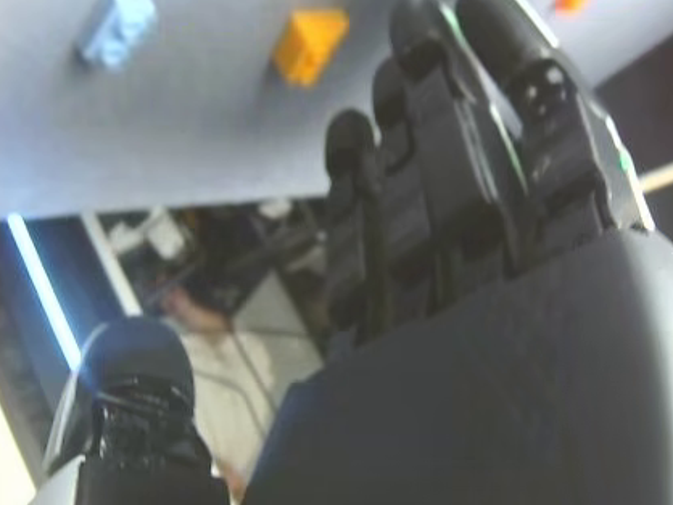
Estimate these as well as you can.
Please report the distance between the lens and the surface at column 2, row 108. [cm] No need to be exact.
24 centimetres.
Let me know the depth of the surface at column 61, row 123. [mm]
265 millimetres.
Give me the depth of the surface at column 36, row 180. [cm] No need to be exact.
30 centimetres.
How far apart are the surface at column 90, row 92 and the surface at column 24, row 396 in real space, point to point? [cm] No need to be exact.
35 centimetres.
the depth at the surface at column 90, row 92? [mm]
254 millimetres.
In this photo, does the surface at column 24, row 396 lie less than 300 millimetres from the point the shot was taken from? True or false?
False.
